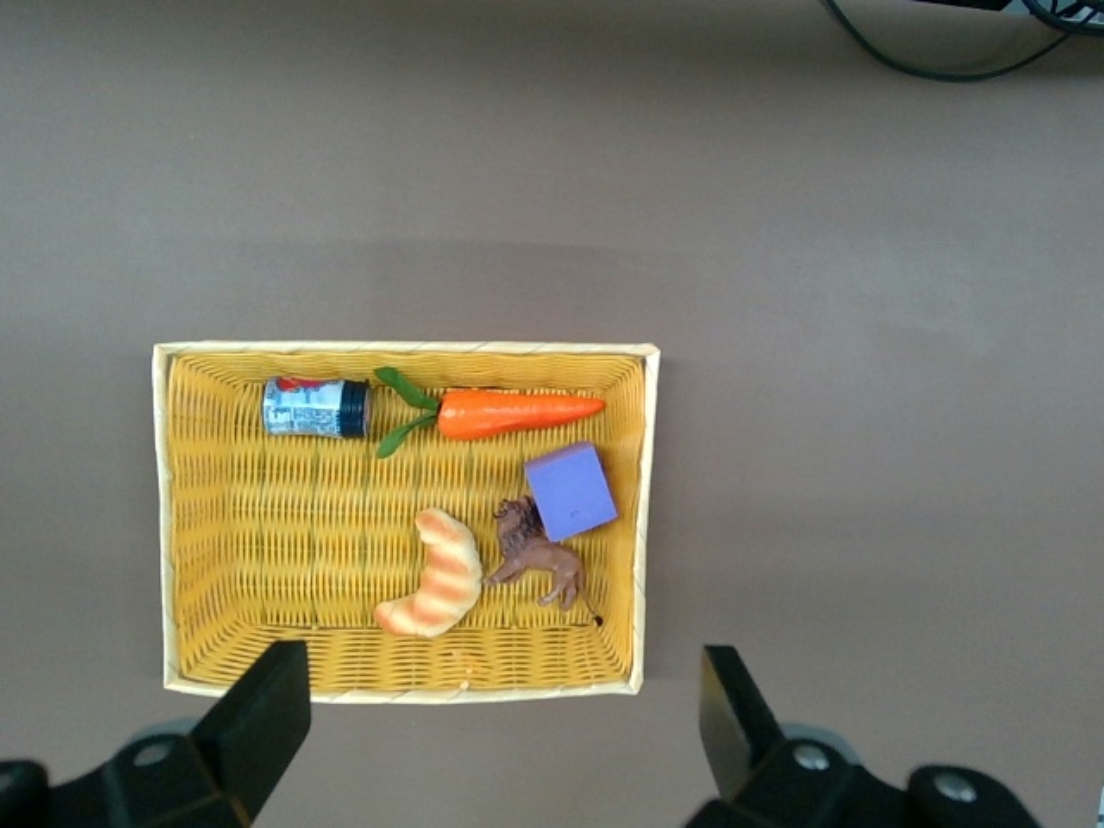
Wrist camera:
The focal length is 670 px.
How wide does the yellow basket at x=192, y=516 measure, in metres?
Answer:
0.383 metres
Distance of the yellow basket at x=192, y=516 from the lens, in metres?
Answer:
0.542 metres
